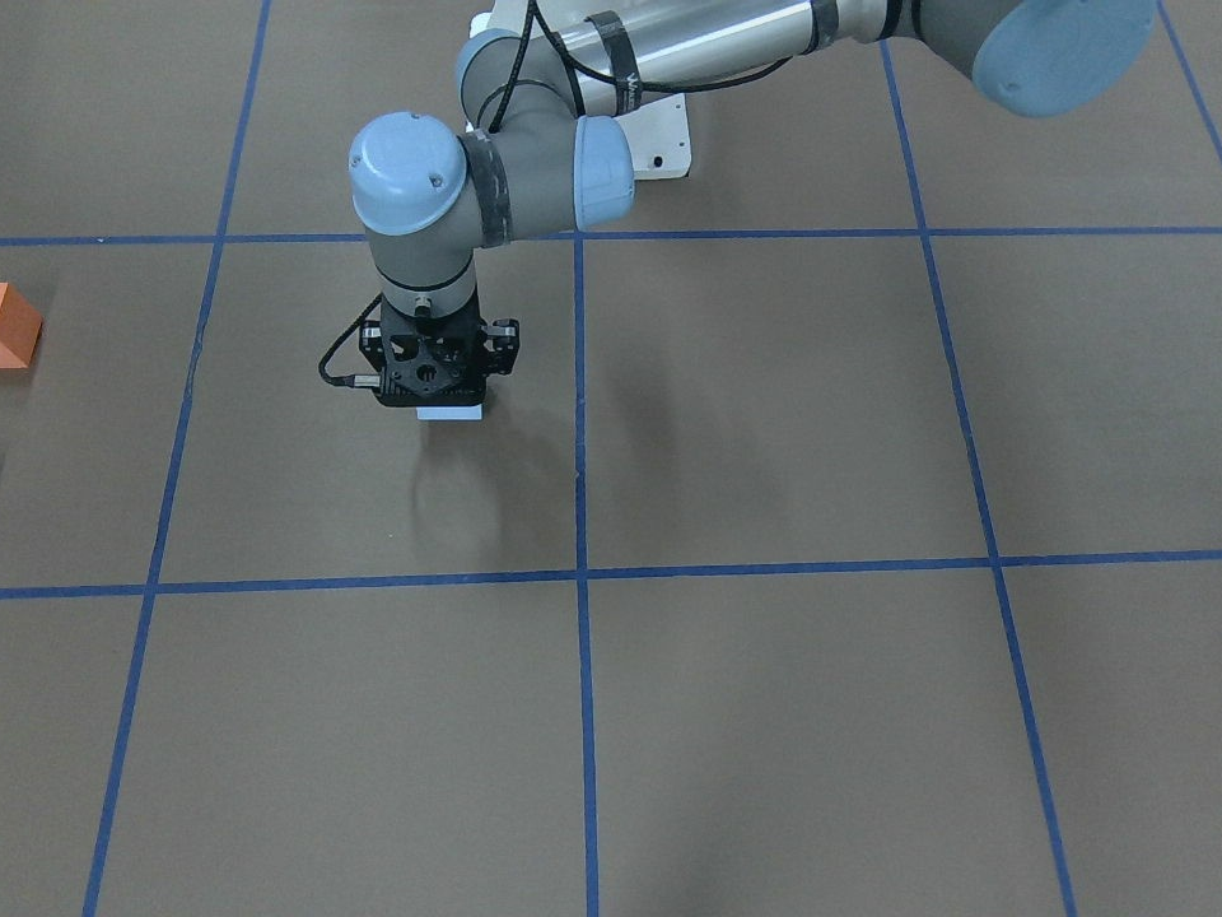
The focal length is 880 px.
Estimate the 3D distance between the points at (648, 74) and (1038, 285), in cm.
54.7
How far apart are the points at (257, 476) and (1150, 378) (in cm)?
94.2
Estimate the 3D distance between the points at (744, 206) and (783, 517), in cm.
38.5
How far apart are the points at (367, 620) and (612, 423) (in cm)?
30.4
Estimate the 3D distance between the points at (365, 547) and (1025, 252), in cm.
79.8
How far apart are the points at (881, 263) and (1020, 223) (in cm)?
17.8
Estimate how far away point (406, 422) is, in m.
0.889
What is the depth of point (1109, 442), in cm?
92.4
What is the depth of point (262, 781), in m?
0.749
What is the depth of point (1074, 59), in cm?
64.1
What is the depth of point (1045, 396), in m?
0.937
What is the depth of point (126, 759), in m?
0.750
